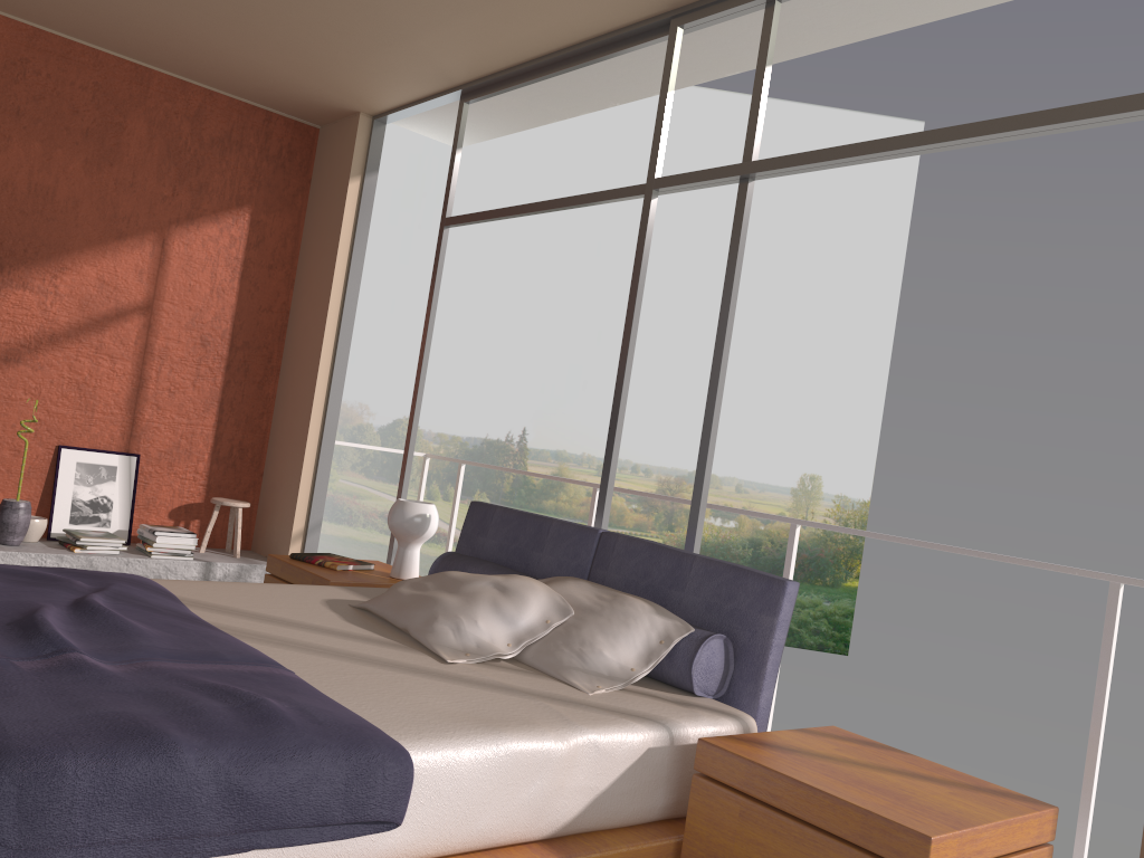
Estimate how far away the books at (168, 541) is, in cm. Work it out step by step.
Edge pixels: (138, 537), (197, 543)
Physical size ≈ 35.0 cm
Size in the image = √((197 − 138)² + (543 − 537)²) = 59 px
Focal length ≈ 990 px
Distance from the camera = focal length × physical size ÷ size in the image = 990 × 35.0 ÷ 59 = 587.3 cm
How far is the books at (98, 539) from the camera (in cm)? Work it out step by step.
Edge pixels: (63, 539), (126, 542)
Physical size ≈ 36.0 cm
Size in the image = √((126 − 63)² + (542 − 539)²) = 63 px
Distance from the camera = focal length × physical size ÷ size in the image = 990 × 36.0 ÷ 63 = 565.7 cm
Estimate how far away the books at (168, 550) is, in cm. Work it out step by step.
Edge pixels: (136, 548), (193, 554)
Physical size ≈ 34.3 cm
Size in the image = √((193 − 136)² + (554 − 548)²) = 57 px
Distance from the camera = focal length × physical size ÷ size in the image = 990 × 34.3 ÷ 57 = 595.7 cm
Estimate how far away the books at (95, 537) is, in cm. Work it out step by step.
Edge pixels: (63, 532), (127, 536)
Physical size ≈ 36.9 cm
Size in the image = √((127 − 63)² + (536 − 532)²) = 64 px
Distance from the camera = focal length × physical size ÷ size in the image = 990 × 36.9 ÷ 64 = 570.8 cm
